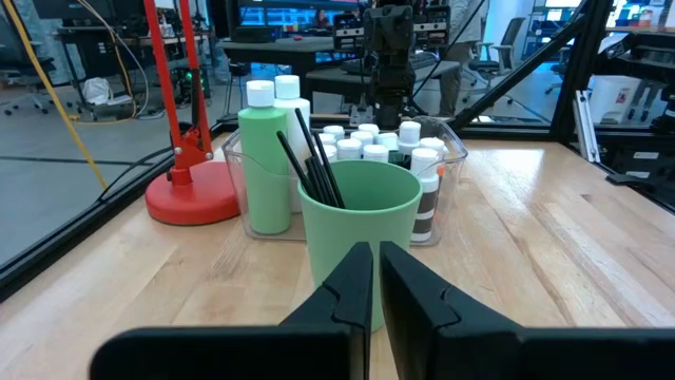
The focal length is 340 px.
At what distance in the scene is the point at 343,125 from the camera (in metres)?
0.76

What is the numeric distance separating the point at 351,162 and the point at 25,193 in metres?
2.90

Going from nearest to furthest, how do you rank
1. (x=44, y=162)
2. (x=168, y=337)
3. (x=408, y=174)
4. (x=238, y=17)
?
(x=168, y=337), (x=408, y=174), (x=238, y=17), (x=44, y=162)

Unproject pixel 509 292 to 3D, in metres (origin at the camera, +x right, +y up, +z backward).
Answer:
(0.158, -0.092, -0.317)

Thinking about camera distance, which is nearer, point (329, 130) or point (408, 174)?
point (408, 174)

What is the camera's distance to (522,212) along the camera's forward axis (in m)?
0.45

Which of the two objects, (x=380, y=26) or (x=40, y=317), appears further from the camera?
(x=380, y=26)

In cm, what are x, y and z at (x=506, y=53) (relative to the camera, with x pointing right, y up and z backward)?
(216.4, 182.4, -440.3)

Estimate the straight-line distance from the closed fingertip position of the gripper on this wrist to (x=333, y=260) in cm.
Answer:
12.7

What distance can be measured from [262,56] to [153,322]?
1.09 m

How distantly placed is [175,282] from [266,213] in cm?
11.2

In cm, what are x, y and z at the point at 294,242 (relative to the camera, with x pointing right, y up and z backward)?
(-5.1, -5.5, -38.7)

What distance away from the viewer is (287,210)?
38.7cm

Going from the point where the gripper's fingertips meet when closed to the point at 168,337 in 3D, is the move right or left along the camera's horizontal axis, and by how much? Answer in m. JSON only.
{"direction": "left", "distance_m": 0.028}

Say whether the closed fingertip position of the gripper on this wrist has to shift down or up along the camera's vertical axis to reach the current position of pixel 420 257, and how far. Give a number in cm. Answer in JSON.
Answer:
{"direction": "down", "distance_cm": 4.8}

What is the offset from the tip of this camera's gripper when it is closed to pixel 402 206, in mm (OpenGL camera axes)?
(29, 11, -104)

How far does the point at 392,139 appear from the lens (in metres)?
0.41

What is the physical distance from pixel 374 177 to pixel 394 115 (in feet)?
1.60

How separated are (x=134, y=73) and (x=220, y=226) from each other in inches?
171.62

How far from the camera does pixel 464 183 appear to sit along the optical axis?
0.53 meters

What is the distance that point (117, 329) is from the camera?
0.28 meters

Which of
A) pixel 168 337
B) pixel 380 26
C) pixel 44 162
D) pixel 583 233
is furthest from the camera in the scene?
pixel 44 162

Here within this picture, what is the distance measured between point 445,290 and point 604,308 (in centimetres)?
32.3

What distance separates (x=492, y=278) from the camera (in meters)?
0.34

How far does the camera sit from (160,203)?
1.379 ft

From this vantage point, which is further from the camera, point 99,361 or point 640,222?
point 640,222

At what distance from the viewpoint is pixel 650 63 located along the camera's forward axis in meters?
0.67
